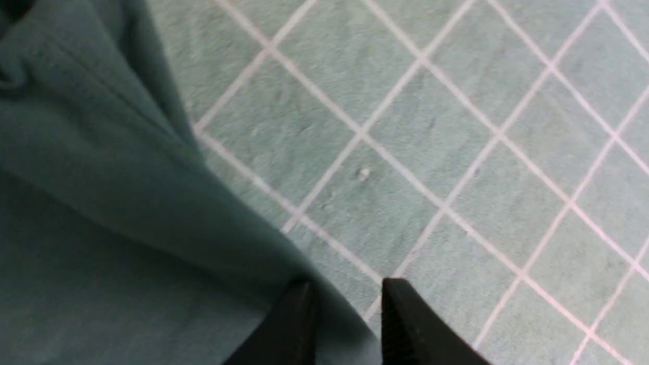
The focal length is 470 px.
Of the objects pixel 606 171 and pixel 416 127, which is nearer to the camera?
pixel 416 127

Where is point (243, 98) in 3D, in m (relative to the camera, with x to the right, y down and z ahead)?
(-0.028, -0.030, 0.167)

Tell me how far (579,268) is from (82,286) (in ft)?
0.655

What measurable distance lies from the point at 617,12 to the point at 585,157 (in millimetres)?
69

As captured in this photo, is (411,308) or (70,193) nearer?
(411,308)

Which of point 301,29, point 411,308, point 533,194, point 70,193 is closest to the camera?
point 411,308

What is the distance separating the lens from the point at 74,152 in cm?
14.8

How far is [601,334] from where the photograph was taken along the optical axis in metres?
0.212

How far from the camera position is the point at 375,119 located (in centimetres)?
18.1

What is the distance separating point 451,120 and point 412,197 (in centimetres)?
3.5

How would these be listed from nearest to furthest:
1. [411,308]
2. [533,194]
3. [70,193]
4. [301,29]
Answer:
[411,308] < [70,193] < [301,29] < [533,194]

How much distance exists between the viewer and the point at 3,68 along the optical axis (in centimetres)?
14.3

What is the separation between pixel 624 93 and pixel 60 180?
0.233m

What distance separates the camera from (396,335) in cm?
9.5

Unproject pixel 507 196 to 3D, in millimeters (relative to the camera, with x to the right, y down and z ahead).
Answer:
(78, 6, 198)

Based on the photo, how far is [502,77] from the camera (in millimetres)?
197

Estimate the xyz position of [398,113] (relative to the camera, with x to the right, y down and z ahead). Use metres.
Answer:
(0.029, -0.027, 0.184)

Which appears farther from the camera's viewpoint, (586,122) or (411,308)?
(586,122)

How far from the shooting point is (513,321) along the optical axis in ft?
0.652

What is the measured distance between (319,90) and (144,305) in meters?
0.096

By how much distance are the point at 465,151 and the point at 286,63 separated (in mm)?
80

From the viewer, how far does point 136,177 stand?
0.504 ft

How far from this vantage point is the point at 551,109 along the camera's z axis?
8.05 inches
